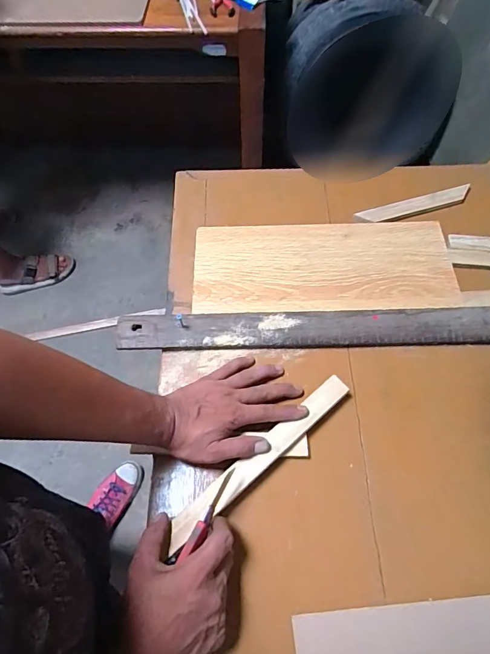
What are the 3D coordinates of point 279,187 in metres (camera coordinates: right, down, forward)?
(0.057, -0.230, 0.685)

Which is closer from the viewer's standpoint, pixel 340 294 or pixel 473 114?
pixel 340 294

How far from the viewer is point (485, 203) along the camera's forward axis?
2.161 feet

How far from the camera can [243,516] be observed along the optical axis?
0.463 meters

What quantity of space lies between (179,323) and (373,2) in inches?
49.92

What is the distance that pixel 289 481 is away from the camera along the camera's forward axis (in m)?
0.478

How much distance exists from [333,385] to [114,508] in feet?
2.980

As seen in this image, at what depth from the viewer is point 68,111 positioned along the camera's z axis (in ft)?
5.248

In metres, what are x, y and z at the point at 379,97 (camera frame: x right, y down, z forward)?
(0.479, -0.815, 1.478)

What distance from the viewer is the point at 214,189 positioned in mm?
698

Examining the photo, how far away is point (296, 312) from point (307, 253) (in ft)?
0.347

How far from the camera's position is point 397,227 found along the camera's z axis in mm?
637

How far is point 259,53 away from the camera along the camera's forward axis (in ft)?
3.595

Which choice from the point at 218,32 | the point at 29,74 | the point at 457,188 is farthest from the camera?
the point at 29,74

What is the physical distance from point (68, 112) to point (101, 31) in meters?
0.613

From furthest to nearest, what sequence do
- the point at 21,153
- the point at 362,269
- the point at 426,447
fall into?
1. the point at 21,153
2. the point at 362,269
3. the point at 426,447

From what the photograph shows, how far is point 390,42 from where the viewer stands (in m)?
1.318

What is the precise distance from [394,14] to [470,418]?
130.4 cm

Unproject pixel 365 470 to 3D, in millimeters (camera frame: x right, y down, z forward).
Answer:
(139, 165, 479)

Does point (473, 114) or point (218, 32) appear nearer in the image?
point (218, 32)

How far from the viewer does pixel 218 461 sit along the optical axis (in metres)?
0.462

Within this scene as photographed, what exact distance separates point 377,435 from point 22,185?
5.955ft

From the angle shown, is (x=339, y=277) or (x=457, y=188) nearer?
(x=339, y=277)
